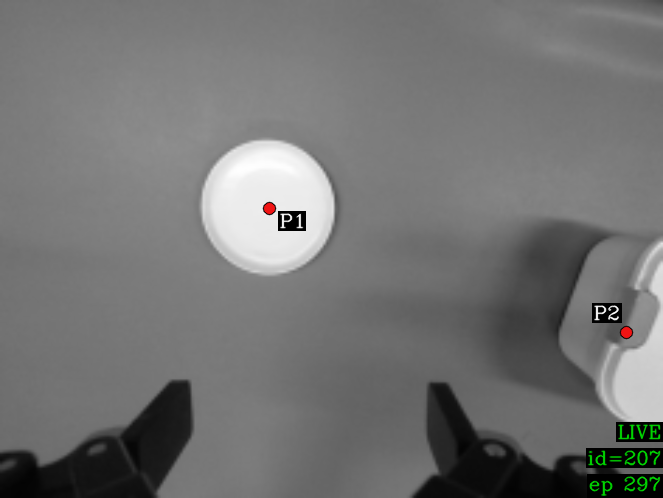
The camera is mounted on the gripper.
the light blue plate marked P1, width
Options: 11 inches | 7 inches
7 inches
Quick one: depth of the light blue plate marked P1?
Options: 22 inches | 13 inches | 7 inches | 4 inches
22 inches
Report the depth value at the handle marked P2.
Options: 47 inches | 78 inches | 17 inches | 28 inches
17 inches
